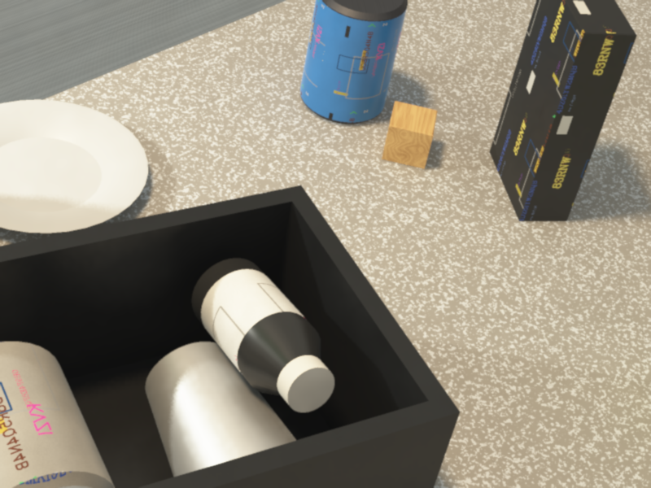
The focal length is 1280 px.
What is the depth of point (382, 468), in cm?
70.1
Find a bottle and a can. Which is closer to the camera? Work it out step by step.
Bottle: at (263, 333), depth ≈ 73.1 cm
Can: at (351, 58), depth ≈ 103.3 cm
Compare the depths: 73.1 < 103.3
Answer: bottle
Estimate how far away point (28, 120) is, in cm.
100.2
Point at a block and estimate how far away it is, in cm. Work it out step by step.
Pixel: (409, 135)
Edges: (403, 163), (416, 106)
Span in the image = sqrt((416 - 403)^2 + (163 - 106)^2) = 58 px
True span ≈ 4.8 cm
Depth = focal length * true span / span in the image = 1280 * 4.8 / 58 = 105.9 cm
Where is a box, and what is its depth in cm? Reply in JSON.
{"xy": [559, 103], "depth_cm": 94.4}
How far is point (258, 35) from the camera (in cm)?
116.1
